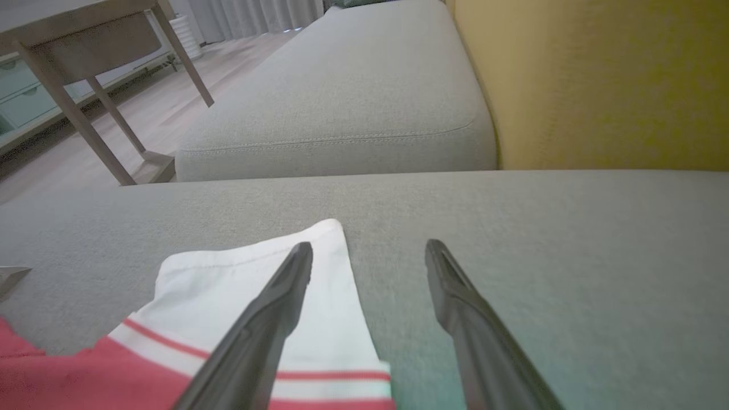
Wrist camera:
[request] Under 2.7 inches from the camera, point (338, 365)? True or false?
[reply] False
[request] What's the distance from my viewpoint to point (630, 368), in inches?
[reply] Point (630, 368) sits about 4.7 inches away.
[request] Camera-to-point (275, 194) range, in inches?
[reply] 10.7 inches, roughly.
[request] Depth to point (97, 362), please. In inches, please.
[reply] About 5.4 inches.
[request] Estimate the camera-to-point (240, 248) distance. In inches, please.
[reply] Its depth is about 8.2 inches.
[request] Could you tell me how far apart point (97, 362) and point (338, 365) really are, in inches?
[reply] roughly 4.9 inches
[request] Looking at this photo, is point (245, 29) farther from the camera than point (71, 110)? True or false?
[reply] True
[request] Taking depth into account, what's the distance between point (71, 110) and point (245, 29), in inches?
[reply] It's about 127.0 inches.
